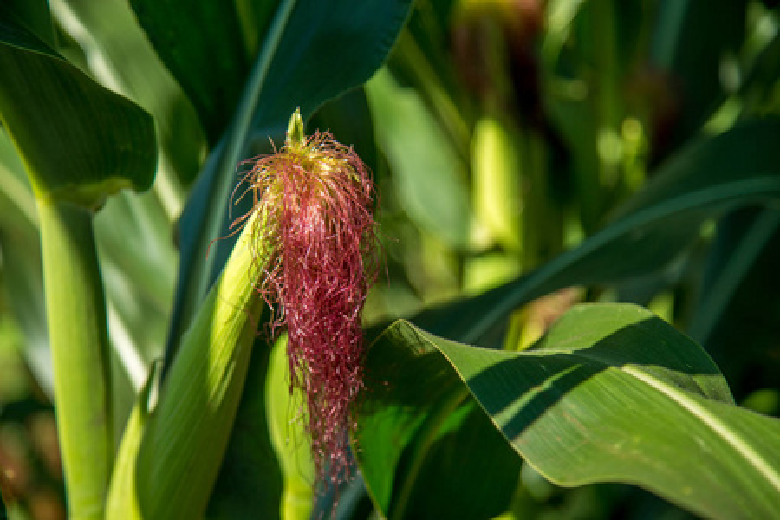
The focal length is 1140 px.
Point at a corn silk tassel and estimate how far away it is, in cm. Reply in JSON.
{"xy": [318, 276], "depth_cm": 48.9}
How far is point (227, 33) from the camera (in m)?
0.58
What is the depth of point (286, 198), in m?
0.47
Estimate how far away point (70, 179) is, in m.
0.51
